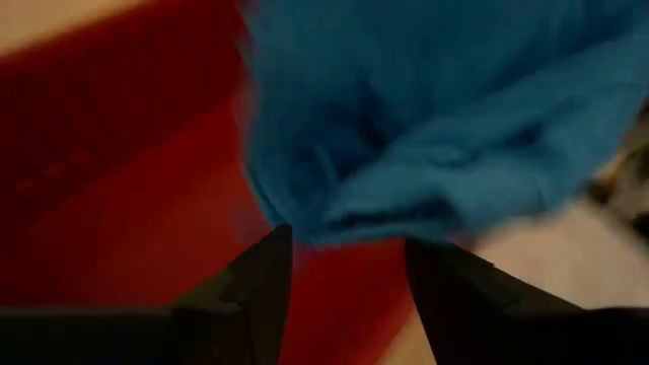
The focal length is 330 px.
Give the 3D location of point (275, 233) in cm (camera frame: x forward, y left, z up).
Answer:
(9.6, 1.5, -1.4)

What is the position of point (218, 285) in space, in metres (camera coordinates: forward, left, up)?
(0.066, 0.022, -0.020)

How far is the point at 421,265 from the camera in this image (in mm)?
92

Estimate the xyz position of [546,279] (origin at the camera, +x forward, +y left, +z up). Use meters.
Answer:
(0.425, -0.286, -0.122)

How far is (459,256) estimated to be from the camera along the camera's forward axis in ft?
0.268

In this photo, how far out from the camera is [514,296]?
6.2cm

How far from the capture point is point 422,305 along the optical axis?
9.2 cm

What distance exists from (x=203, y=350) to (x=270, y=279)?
3.2 centimetres

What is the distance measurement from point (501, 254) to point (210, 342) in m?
0.466

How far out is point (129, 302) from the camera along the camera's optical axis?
260mm

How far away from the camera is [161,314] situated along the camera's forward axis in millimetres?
35

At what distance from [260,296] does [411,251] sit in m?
0.051

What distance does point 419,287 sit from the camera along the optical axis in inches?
3.68

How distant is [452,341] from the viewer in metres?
0.076

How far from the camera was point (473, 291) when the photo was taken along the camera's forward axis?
6.7 cm
